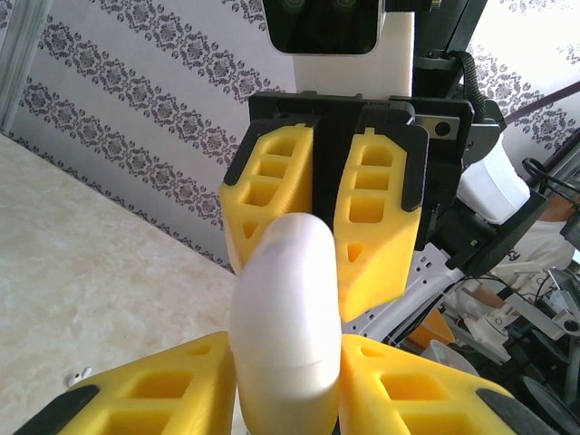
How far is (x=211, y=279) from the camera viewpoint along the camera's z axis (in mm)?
720

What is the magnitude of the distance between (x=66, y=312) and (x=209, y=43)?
0.531m

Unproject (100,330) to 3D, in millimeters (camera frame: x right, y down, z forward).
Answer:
(-252, 151, 485)

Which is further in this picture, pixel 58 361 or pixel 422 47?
pixel 58 361

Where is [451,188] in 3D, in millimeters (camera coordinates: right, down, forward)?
(73, -14, 155)

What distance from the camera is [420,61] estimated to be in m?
0.203

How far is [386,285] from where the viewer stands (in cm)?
11.0

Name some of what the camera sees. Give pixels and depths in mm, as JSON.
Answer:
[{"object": "case", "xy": [285, 317], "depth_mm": 68}]

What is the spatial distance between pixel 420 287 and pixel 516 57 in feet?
1.614

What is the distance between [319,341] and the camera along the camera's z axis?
0.230 feet

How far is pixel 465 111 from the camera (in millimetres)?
145

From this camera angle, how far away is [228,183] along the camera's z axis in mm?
124

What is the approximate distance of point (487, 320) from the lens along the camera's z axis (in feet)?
4.481

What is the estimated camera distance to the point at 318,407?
7.4 centimetres

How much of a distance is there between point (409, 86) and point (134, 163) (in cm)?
74.1

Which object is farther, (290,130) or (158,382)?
(290,130)

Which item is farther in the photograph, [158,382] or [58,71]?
[58,71]

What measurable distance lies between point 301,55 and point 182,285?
0.573 m
